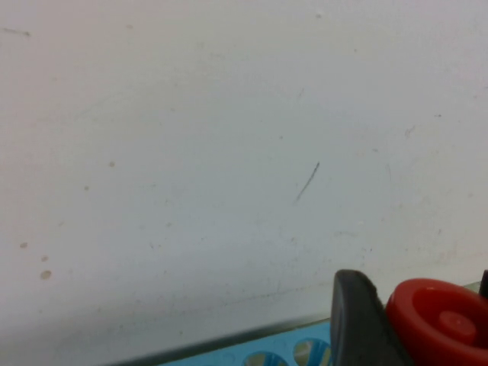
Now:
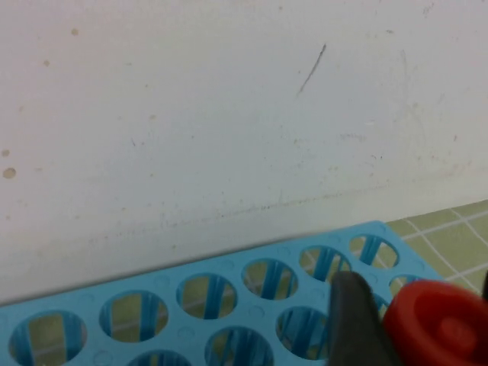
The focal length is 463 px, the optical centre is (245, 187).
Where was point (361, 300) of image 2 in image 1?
on the gripper
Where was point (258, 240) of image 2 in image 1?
[258, 324]
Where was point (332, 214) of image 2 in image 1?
[327, 300]
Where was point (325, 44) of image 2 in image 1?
[318, 162]
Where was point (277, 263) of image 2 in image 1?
[274, 356]
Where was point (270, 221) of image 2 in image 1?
[269, 307]
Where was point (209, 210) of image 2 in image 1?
[214, 300]
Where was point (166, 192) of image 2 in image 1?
[177, 285]
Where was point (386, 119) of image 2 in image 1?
[375, 218]
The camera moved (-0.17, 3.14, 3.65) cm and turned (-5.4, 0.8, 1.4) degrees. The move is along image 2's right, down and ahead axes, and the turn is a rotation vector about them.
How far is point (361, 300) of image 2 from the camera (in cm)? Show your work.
Same point in image 1: it moves with the camera, so can't triangulate
Depth by eye ≈ 9.6 cm
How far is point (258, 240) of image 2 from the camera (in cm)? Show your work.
Same point in image 1: (258, 324)
Lens distortion: small
Without the rotation = (258, 324) rotated by (5.4, -0.8, -1.4) degrees = (254, 277)
Shift in y = 277 - 240 = 37 px
Pixels from centre = 277 - 187 = 90 px
Depth = (focal length × move down - pixels from centre × move ahead) / shift = (463 × 3.14 - 90 × 3.65) / 37 = (1453.82 - 328.5) / 37 = 1125.32 / 37 = 30.4 cm
